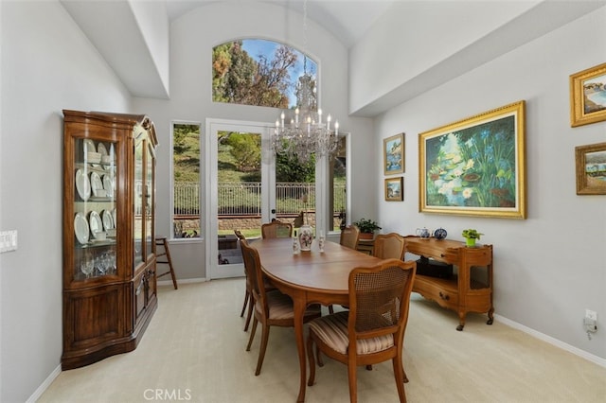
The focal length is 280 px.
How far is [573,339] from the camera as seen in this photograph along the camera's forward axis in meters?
2.38

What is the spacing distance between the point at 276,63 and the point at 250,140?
1.53 meters

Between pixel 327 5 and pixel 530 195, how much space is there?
407cm

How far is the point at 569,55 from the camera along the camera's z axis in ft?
7.93

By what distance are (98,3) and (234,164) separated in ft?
8.99

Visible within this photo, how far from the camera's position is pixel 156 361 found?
2.23m

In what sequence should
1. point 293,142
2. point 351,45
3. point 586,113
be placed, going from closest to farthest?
1. point 586,113
2. point 293,142
3. point 351,45

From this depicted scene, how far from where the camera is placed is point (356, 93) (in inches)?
194

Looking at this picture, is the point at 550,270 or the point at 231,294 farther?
the point at 231,294

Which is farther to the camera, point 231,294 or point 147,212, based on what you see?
point 231,294

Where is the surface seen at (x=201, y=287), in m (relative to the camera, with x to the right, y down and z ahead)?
(-1.53, 1.29, 4.17)

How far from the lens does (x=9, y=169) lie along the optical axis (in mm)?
1620

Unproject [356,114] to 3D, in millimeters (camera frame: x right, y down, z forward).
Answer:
(996, -1613, 5176)

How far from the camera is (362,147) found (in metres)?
5.29

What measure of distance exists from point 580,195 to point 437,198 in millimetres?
1527

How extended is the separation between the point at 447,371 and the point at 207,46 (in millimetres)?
5198

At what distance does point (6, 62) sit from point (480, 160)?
4.05 m

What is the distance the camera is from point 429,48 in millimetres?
3273

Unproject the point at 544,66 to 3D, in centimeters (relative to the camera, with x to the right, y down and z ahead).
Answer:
(226, -126, 259)

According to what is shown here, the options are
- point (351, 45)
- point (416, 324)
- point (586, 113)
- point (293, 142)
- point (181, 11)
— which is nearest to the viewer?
point (586, 113)

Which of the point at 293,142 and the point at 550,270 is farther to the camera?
the point at 293,142

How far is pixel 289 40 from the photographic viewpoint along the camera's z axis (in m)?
4.92

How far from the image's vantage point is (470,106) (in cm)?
333
